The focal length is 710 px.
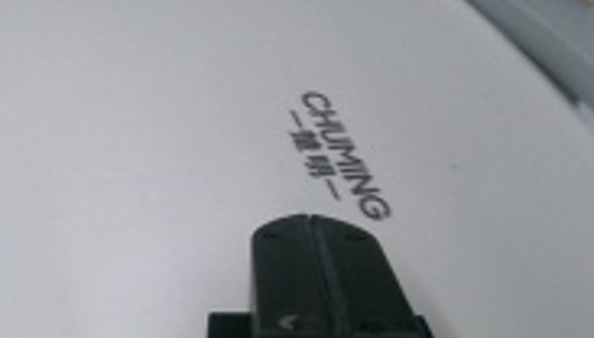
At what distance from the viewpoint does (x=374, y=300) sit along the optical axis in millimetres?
85

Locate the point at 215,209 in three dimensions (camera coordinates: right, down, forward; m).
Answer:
(-0.017, 0.009, 0.148)

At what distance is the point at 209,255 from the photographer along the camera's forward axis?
0.137 metres

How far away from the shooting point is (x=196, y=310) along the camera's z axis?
124mm

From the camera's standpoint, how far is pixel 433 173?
16.5cm

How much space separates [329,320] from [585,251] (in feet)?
0.277

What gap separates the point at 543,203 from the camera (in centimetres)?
16.1

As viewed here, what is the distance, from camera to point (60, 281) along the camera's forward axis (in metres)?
0.127

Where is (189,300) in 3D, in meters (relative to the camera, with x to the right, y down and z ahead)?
(-0.020, 0.024, 0.126)

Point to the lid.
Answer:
(167, 125)

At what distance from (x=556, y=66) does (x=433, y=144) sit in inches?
1.68

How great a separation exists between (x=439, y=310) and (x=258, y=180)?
5.2 centimetres

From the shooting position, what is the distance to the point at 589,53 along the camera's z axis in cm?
18.0

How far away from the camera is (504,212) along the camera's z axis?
156 millimetres
